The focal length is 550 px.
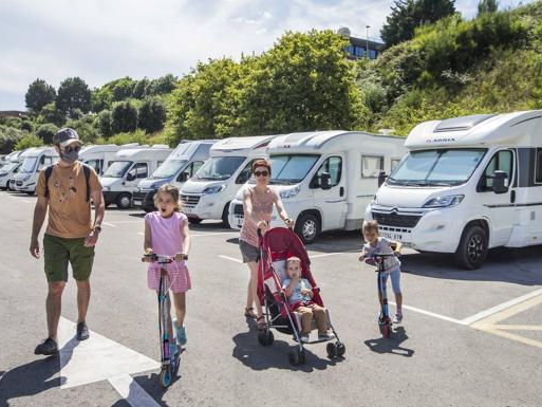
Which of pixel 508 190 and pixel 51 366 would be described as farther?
pixel 508 190

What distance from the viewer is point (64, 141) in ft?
17.2

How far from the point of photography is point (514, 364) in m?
5.10

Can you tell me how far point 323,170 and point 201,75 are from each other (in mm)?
21751

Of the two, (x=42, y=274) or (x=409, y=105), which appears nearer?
(x=42, y=274)

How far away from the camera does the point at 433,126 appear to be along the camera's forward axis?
10926 mm

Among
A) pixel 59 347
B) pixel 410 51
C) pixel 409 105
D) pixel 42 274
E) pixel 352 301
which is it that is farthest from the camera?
pixel 410 51

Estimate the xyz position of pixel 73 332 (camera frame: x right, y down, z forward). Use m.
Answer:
(-2.11, 1.38, 5.90)

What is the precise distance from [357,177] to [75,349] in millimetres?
9565

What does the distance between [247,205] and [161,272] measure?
1562 millimetres

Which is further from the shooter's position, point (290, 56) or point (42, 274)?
point (290, 56)

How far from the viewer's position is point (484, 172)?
9.82 metres

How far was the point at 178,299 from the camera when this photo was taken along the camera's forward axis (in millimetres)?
4969

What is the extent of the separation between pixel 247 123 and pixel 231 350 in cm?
2066

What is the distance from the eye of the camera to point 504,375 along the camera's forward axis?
189 inches

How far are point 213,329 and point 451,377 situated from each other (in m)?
2.58

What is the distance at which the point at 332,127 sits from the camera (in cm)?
2430

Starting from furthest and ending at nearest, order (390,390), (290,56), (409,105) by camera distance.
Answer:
(409,105) → (290,56) → (390,390)

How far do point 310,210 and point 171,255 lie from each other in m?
8.32

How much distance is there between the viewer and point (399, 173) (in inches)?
425

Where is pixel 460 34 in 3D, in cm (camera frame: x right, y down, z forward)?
(1172, -1048, 3382)

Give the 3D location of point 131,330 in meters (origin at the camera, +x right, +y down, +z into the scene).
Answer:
(-1.51, 1.37, 5.98)

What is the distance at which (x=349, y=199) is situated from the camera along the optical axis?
539 inches
